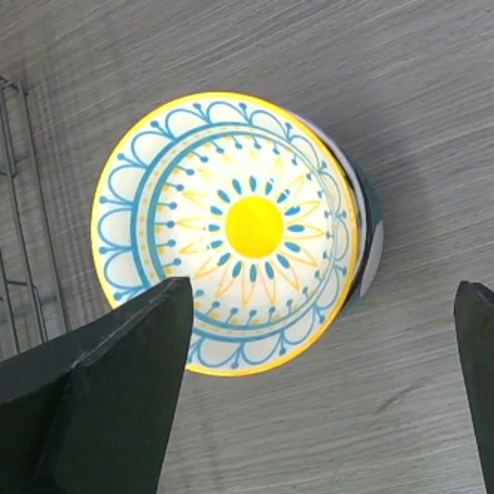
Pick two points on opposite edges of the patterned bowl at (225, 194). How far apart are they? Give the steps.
Physical size: about 12.1 cm
Edge pixels: (120, 141), (334, 317)
Size in pixels = sqrt((334 - 120)^2 + (317 - 141)^2) = 277 px
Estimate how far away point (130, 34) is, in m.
0.42
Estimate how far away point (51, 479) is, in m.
0.08
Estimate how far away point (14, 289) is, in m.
0.44
